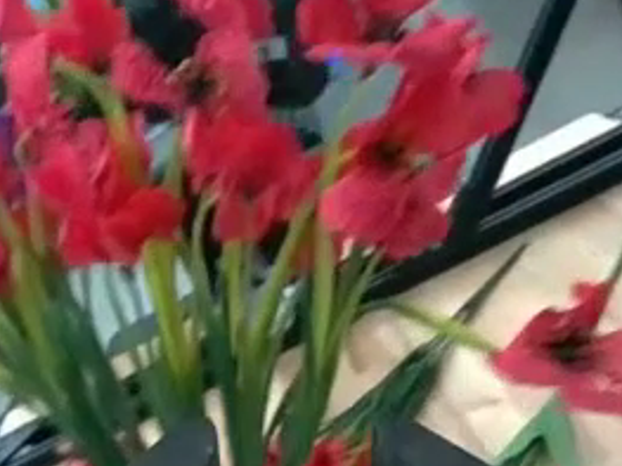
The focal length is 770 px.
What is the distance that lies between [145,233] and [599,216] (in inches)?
23.48

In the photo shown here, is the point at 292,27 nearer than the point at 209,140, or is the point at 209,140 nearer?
the point at 209,140

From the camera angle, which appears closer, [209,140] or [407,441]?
[407,441]

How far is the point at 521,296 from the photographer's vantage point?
2.081 feet

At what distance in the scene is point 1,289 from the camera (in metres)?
0.282

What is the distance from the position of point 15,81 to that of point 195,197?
0.159ft

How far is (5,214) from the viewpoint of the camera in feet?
0.917

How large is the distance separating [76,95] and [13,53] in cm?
1.8

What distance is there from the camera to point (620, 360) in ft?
0.513

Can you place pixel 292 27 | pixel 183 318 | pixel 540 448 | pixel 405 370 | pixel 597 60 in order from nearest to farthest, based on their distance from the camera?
pixel 183 318 < pixel 292 27 < pixel 540 448 < pixel 405 370 < pixel 597 60

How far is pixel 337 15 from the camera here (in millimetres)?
156

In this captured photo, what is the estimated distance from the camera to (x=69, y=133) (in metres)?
0.183

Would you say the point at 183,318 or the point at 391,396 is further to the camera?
the point at 391,396

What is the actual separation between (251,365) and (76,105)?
85mm

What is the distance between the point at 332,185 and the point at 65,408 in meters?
0.165

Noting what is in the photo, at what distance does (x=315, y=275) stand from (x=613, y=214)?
0.557 meters

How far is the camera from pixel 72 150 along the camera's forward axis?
0.598ft

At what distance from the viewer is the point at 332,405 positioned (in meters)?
0.613

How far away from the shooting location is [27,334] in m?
0.281

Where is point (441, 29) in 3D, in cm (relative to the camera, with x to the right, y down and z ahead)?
(2.5, -4.0, 16.0)

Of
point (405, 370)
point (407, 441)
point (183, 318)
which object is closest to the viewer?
point (407, 441)

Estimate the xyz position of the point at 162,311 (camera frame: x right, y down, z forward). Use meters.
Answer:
(-0.040, 0.021, 0.199)

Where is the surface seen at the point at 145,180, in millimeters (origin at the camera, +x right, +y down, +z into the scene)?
(-39, -12, 176)
